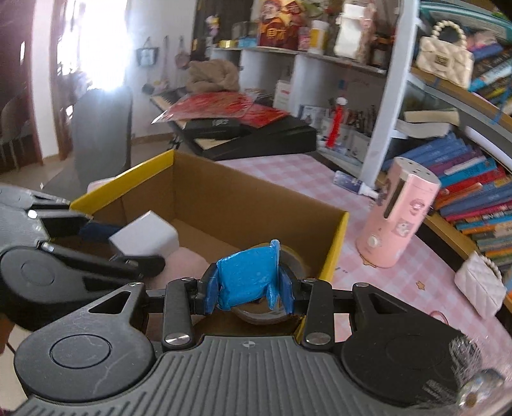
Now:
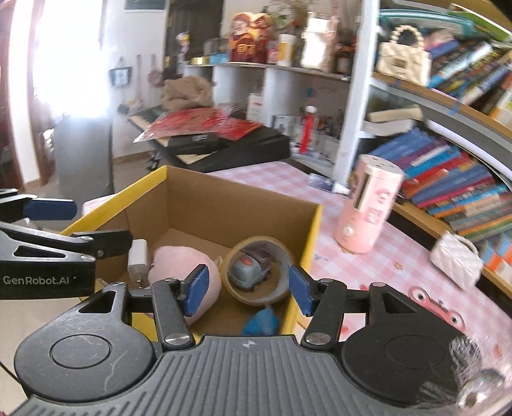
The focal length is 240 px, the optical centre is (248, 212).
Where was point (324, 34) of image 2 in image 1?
[360, 21]
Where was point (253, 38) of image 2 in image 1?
[284, 23]
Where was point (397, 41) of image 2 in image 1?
[439, 37]
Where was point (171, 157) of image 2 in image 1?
[188, 141]
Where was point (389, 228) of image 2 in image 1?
[416, 242]
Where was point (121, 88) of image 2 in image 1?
[147, 68]
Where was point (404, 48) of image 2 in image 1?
[447, 45]
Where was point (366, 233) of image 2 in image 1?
[393, 246]
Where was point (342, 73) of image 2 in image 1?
[378, 66]
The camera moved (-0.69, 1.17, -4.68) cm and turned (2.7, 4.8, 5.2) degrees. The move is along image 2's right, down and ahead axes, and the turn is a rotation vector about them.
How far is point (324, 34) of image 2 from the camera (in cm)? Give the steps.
Match in image 1: (360, 21)
Lens distortion: too large to triangulate
Depth ≈ 44.1 cm
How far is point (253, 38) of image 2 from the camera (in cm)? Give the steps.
Match in image 1: (284, 23)
Lens distortion: too large to triangulate
Depth ≈ 75.4 cm
